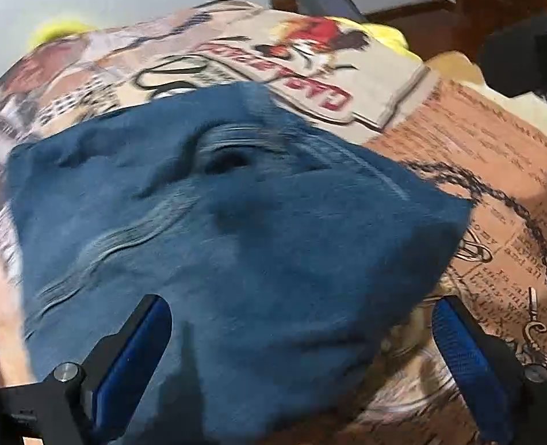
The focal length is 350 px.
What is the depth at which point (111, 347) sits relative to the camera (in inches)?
3.24

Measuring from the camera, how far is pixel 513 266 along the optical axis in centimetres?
21.4

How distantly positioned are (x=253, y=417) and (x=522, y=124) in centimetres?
35.8

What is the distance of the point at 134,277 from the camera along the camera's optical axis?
0.174m

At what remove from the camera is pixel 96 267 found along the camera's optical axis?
0.182 m

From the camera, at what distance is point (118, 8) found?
110.9cm

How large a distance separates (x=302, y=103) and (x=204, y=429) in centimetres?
31.1

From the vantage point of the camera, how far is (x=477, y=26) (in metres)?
1.589

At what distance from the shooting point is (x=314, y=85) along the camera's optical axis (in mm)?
366

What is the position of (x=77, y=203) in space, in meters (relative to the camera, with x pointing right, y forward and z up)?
(-0.135, 0.216, 0.011)

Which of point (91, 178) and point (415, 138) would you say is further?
point (415, 138)

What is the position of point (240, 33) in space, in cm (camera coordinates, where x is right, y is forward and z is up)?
(-5.6, 48.5, 28.7)

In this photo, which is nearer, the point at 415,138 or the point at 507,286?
the point at 507,286

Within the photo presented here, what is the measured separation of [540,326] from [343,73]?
1.083ft

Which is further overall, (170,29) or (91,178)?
(170,29)

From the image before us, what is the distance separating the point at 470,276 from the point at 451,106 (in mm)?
198

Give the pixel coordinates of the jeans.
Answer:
(220,246)

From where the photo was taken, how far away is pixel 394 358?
188 mm
